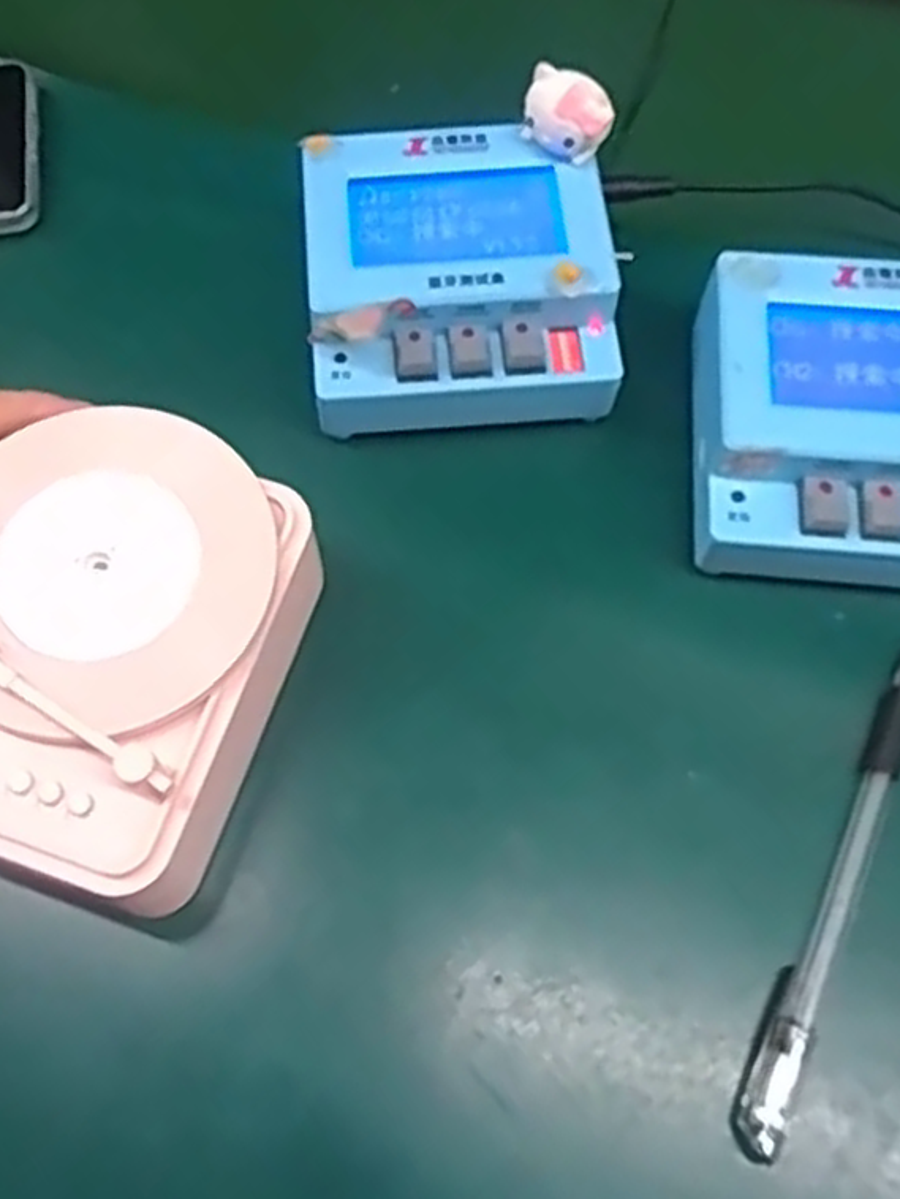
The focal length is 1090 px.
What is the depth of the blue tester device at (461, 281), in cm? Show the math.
Opposite edges: (306, 281), (620, 281)
Real size ≈ 10.8 cm
Size in the image = 620 - 306 = 314 px
Depth = focal length * real size / size in the image = 1090 * 10.8 / 314 = 37.5 cm
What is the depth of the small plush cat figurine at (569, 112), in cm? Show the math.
Opposite edges: (523, 100), (611, 130)
Real size ≈ 3.1 cm
Size in the image = sqrt((611 - 523)^2 + (130 - 100)^2) = 93 px
Depth = focal length * real size / size in the image = 1090 * 3.1 / 93 = 36.3 cm
